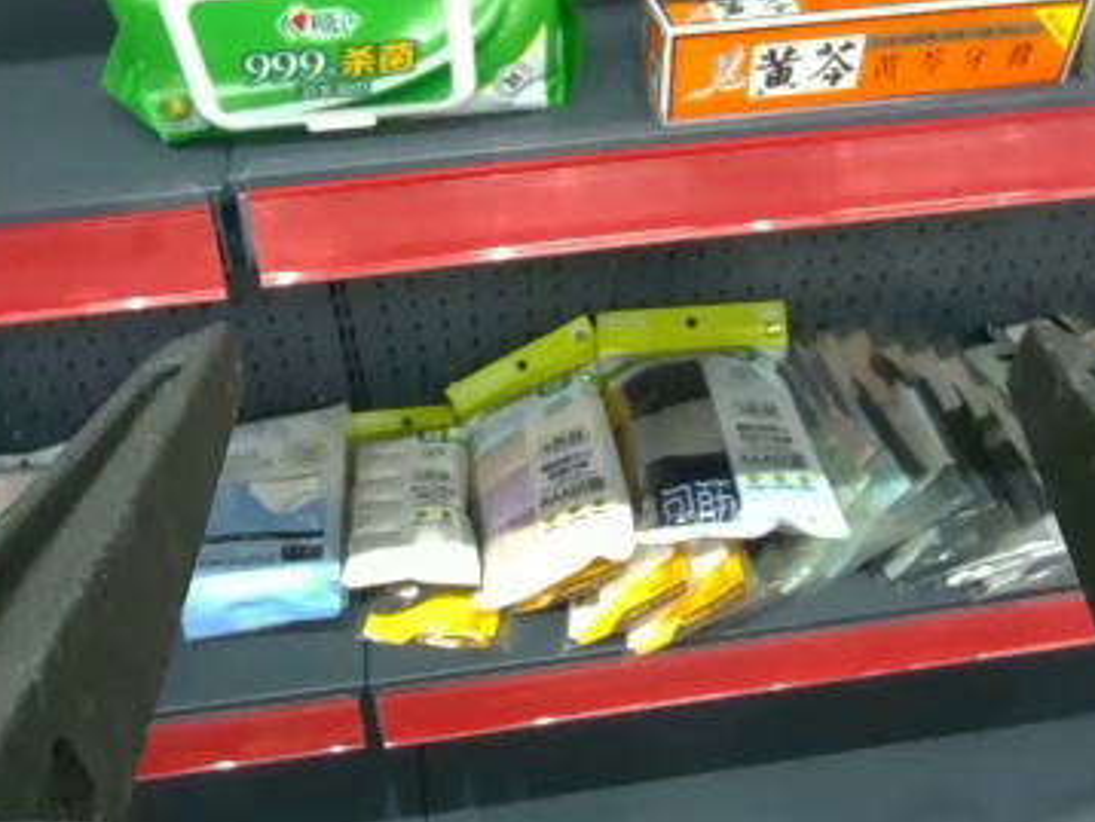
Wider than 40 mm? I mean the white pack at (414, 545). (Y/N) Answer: Y
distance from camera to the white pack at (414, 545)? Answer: It's about 739 mm away.
